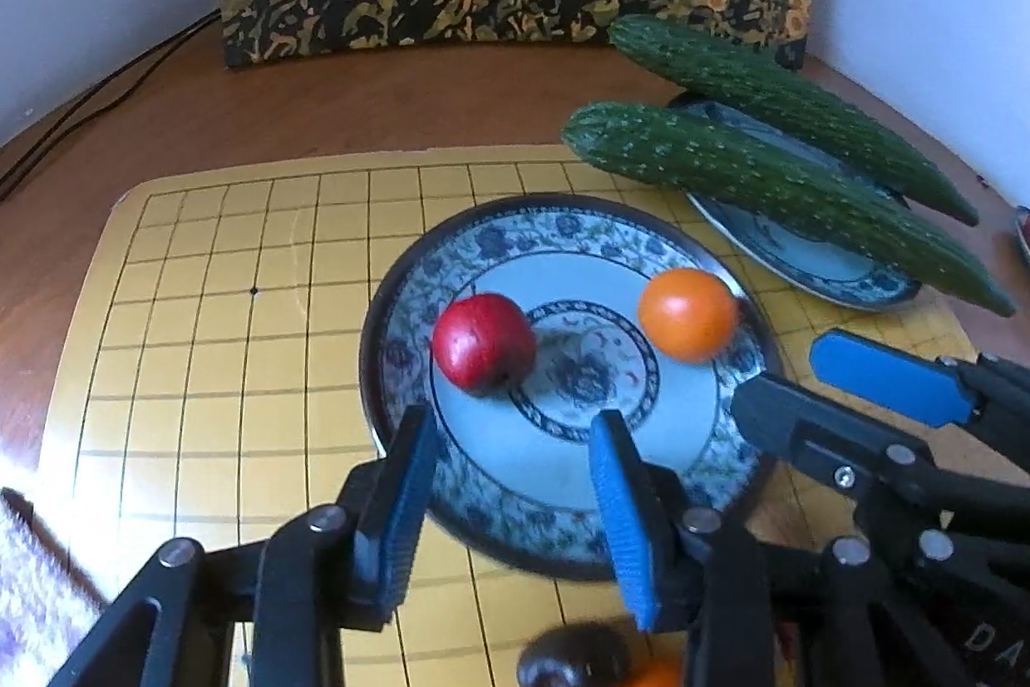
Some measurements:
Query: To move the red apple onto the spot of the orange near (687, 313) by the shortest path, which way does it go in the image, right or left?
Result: right
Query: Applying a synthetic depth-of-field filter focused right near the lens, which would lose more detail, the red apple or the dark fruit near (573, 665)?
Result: the red apple
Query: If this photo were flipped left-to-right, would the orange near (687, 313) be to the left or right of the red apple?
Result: left
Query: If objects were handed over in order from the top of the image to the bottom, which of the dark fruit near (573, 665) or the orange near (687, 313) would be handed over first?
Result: the orange
